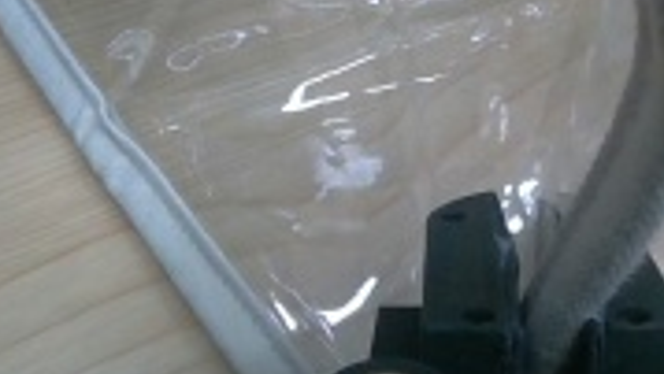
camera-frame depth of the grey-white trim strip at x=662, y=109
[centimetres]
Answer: 7.5 cm
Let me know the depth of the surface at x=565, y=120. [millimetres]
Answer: 186 mm
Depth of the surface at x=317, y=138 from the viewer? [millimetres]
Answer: 180 mm
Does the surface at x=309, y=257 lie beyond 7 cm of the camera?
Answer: yep
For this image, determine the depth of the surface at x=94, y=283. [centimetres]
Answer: 15.9 cm
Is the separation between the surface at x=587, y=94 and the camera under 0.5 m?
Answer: yep
